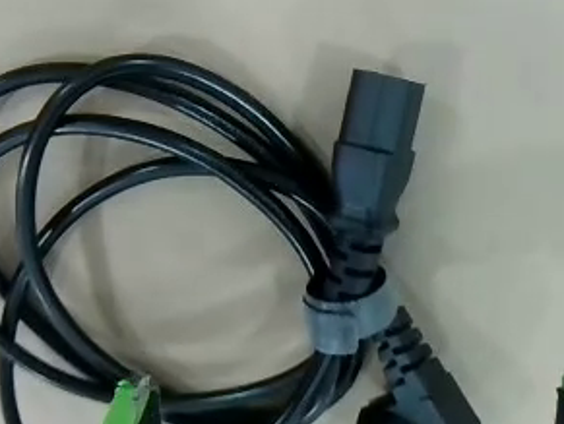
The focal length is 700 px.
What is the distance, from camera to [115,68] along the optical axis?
18.4 centimetres

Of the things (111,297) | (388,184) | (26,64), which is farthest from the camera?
(111,297)

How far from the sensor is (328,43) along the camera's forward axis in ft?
0.628

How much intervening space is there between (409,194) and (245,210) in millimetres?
49

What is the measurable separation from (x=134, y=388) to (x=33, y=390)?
4.73 inches

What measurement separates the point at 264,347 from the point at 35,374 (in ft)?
0.249

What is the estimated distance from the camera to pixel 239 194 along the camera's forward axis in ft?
0.680

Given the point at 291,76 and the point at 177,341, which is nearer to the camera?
the point at 291,76

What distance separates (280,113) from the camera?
199 mm

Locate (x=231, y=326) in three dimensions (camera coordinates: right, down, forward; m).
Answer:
(-0.016, 0.036, 0.222)

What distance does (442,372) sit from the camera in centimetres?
20.6

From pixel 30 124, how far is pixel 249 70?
0.065 m

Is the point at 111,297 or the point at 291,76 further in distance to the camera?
the point at 111,297

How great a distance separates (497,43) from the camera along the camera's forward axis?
0.188m

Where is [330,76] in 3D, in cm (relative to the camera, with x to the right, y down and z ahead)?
(1.3, -3.8, 19.4)

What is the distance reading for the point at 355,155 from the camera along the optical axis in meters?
0.175

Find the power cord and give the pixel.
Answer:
[365, 159]

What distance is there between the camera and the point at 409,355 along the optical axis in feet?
0.654
